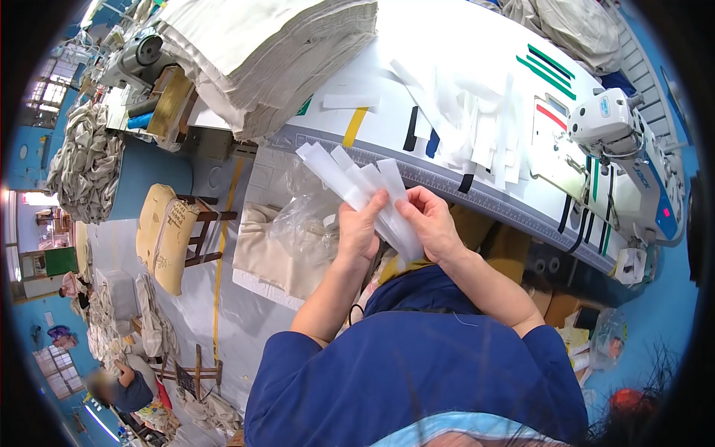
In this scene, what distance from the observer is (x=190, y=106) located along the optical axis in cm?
39.3

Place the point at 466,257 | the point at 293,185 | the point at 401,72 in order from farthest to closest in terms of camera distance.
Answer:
1. the point at 293,185
2. the point at 401,72
3. the point at 466,257

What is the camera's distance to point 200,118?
39.7cm

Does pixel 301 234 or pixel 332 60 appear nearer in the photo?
pixel 332 60

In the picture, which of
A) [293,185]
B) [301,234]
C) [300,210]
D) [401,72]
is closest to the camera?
[401,72]

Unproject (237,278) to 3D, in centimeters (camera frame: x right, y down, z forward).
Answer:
(-45.6, 19.7, 78.9)

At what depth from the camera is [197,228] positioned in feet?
3.603

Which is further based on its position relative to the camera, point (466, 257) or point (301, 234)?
point (301, 234)

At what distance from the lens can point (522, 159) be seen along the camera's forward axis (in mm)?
299

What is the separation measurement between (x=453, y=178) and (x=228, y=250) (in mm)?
1224

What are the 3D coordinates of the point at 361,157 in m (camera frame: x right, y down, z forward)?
(0.010, -0.117, 0.368)

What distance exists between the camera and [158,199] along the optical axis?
26.12 inches

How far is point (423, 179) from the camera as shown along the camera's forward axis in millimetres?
359

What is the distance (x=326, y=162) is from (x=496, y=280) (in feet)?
0.989

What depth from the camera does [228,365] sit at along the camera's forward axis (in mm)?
1185

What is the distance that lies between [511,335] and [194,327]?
1.761 m

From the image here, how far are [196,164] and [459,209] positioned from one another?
1.491m

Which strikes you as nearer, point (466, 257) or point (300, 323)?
point (466, 257)

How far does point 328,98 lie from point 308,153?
15.2 cm

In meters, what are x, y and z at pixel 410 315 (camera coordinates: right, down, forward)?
(0.077, 0.124, 0.301)

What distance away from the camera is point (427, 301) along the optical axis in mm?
374

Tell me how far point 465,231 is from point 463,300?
0.197 metres

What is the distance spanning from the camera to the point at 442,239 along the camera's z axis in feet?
0.970
